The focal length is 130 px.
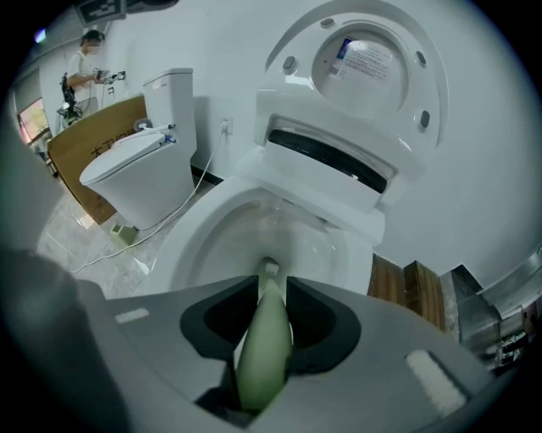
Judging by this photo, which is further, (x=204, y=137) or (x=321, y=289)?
(x=204, y=137)

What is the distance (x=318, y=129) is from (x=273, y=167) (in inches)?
5.10

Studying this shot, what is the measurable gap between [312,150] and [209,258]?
1.098 feet

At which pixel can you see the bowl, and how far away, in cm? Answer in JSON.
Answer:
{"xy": [211, 245], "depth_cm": 26.6}

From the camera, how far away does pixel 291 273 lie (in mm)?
357

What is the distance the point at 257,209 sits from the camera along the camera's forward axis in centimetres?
36.9

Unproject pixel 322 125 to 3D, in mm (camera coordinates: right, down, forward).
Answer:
(96, -174, 212)

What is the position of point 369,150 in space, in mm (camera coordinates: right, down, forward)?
(185, -121, 197)

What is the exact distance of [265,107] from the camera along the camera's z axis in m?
0.23

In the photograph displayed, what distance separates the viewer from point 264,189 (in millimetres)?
310

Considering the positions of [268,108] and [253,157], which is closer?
[268,108]

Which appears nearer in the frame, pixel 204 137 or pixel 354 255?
pixel 354 255

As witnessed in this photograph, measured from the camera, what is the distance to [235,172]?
311mm

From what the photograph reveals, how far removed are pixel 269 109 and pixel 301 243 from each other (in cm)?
35.6

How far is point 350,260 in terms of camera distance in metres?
0.22

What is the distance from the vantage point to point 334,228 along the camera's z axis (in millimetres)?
282

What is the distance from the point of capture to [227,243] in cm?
32.3

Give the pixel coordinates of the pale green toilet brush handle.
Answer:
(263, 338)

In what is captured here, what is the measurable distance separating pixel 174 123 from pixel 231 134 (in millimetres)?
263
